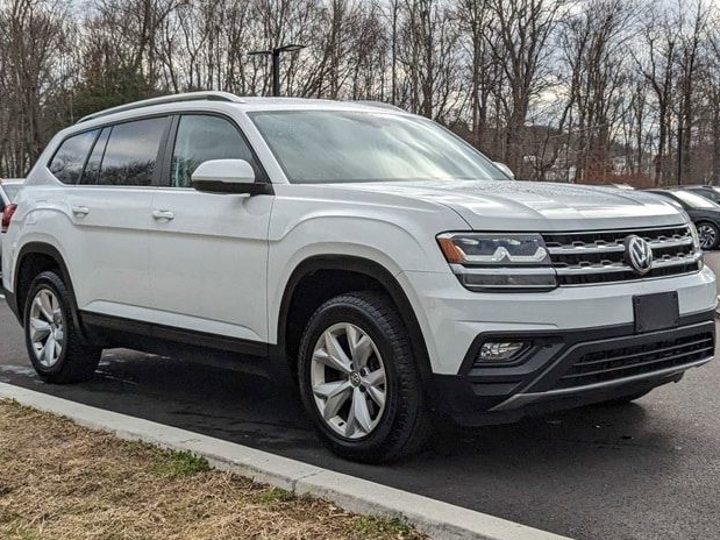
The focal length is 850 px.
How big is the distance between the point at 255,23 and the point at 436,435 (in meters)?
39.3

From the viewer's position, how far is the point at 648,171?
50.2 meters

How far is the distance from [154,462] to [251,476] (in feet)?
1.83

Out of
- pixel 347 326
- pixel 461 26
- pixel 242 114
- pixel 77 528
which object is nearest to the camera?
pixel 77 528

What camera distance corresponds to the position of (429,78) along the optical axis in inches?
1576

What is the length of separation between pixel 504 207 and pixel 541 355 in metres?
0.67

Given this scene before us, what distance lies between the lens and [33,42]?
41.3m

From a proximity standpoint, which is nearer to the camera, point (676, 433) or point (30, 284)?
point (676, 433)

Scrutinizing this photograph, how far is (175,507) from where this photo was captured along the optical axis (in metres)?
3.47

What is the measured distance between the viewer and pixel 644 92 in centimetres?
4950

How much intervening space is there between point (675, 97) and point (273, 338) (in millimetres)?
48420

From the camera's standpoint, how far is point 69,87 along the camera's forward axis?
1661 inches

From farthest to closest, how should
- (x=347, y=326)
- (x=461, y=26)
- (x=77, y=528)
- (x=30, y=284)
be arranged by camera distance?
1. (x=461, y=26)
2. (x=30, y=284)
3. (x=347, y=326)
4. (x=77, y=528)

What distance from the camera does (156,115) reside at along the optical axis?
5.55 metres

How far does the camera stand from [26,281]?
21.2 ft

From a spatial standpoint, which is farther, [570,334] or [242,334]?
[242,334]

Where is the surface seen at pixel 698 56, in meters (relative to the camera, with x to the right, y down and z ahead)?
(18.74, -11.82, 46.96)

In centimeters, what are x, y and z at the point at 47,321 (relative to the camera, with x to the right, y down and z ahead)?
(-228, 38, 618)

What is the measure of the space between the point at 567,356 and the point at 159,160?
2959 millimetres

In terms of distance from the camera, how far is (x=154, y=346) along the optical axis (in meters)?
5.31

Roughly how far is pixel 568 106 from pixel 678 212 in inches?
1609

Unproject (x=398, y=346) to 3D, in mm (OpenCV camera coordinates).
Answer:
(174, 345, 3845)

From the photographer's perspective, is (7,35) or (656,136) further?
(656,136)
